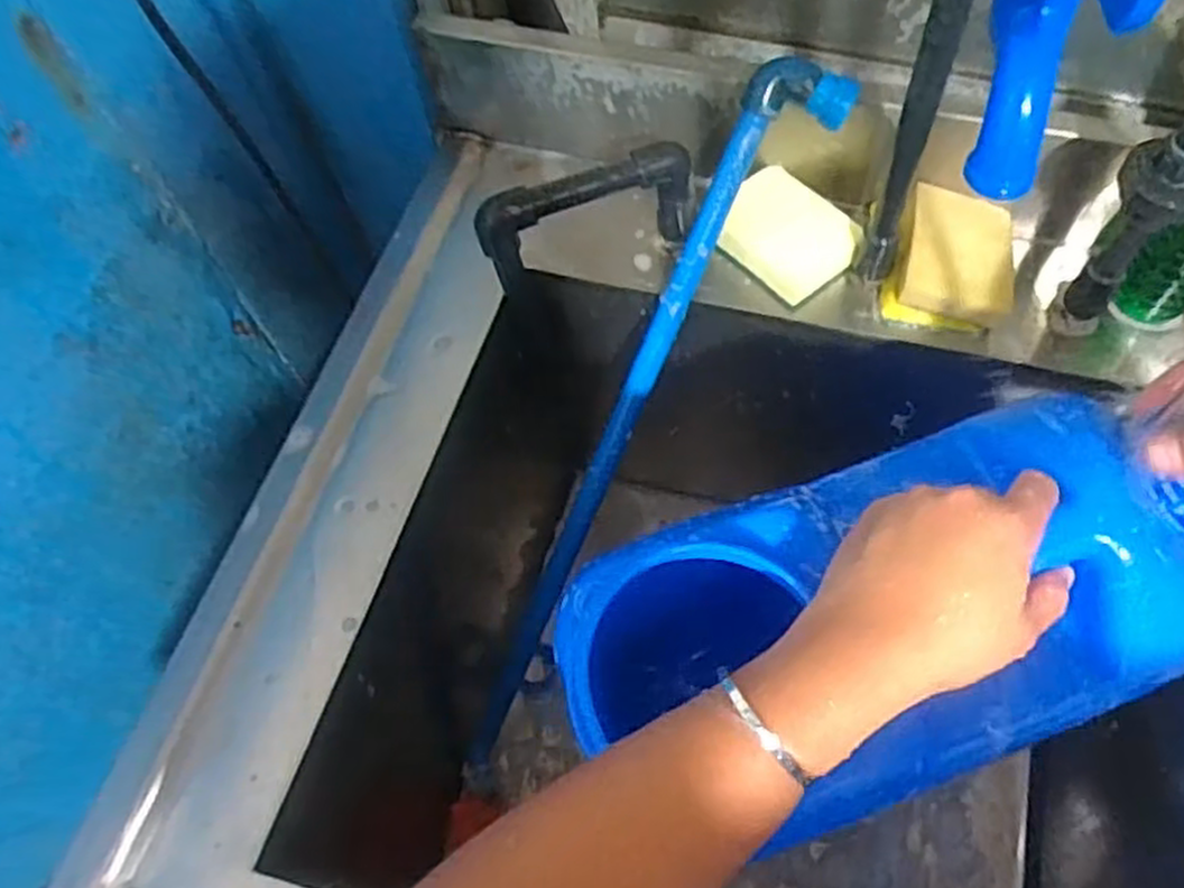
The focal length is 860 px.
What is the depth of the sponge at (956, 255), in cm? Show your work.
Edges: (948, 189), (948, 328)
True span ≈ 10.0 cm
Span in pixels = 328 − 189 = 139 px
Distance = focal length × true span ÷ span in pixels = 860 × 10.0 ÷ 139 = 61.9 cm
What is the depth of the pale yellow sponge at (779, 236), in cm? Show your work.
Edges: (741, 185), (849, 266)
True span ≈ 10.1 cm
Span in pixels = √((849 − 741)² + (266 − 185)²) = 135 px
Distance = focal length × true span ÷ span in pixels = 860 × 10.1 ÷ 135 = 64.3 cm
